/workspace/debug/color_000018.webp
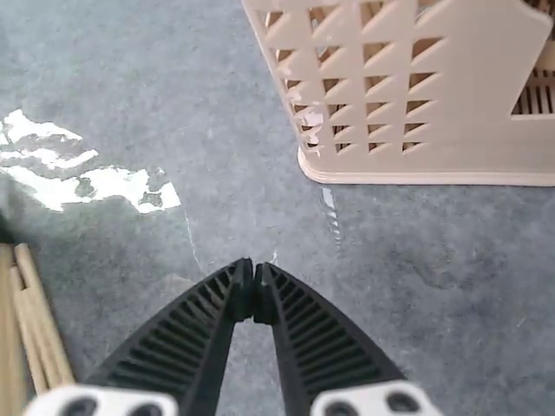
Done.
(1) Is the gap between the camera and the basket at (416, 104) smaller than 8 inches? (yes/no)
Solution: yes
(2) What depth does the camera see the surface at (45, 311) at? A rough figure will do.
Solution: Depth: 9 inches.
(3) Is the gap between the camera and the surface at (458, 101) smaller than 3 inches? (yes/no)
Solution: no
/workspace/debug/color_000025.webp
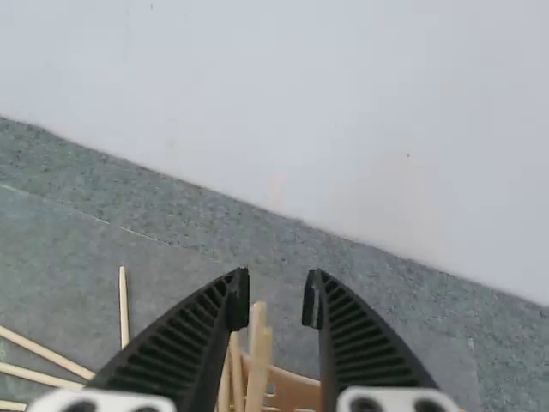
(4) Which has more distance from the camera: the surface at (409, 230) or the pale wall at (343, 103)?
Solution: That's the surface at (409, 230).
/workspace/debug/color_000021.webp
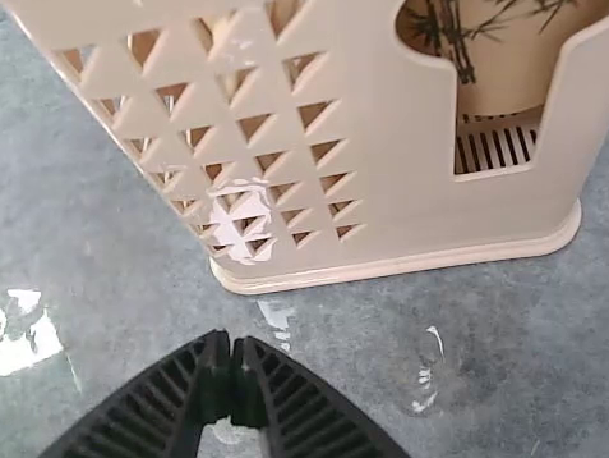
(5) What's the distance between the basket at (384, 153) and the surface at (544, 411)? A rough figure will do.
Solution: Somewhere around 4 inches.
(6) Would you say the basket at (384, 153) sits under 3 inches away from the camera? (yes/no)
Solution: no
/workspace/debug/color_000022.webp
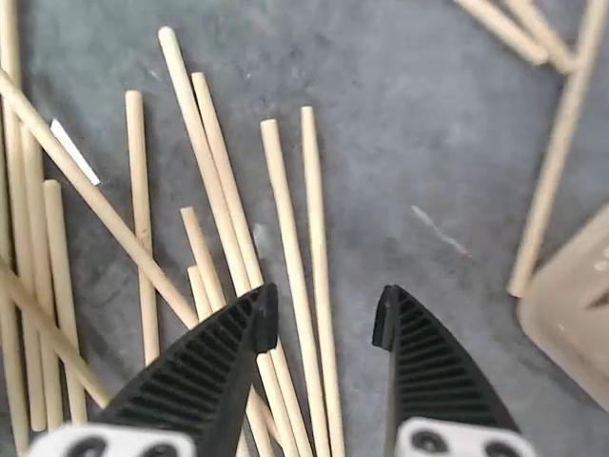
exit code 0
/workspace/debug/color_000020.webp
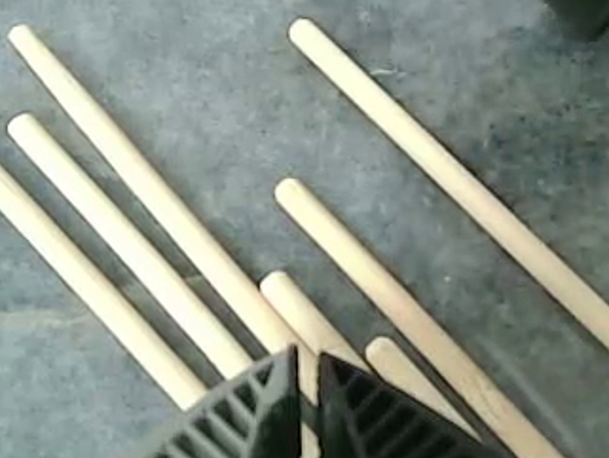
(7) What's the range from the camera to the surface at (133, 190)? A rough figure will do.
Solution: Roughly 6 inches.
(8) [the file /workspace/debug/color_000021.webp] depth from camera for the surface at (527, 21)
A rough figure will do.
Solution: 5 inches from the camera.
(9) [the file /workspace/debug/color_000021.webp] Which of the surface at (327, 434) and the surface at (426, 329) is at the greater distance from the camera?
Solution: My answer is the surface at (426, 329).
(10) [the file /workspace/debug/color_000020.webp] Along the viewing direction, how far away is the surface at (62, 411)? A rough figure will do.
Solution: 6 inches, roughly.
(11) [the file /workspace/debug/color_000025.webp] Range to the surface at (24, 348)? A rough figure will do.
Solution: The surface at (24, 348) sits about 12 inches away.
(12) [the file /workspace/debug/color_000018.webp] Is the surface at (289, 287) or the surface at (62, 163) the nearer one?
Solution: That's the surface at (289, 287).
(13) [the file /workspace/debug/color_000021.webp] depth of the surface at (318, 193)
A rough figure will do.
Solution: 7 inches, roughly.
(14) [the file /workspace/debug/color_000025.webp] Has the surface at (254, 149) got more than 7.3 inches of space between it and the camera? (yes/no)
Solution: yes
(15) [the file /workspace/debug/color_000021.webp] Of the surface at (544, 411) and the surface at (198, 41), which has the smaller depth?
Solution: The surface at (198, 41), it seems.
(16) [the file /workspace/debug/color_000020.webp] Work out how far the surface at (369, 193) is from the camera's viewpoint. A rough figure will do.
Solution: 6 inches, roughly.
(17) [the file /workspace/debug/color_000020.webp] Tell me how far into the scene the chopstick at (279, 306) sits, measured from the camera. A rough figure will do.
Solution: Looks like 6 inches.
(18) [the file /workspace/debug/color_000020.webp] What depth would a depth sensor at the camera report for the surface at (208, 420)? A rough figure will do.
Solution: I'd estimate 4 inches.
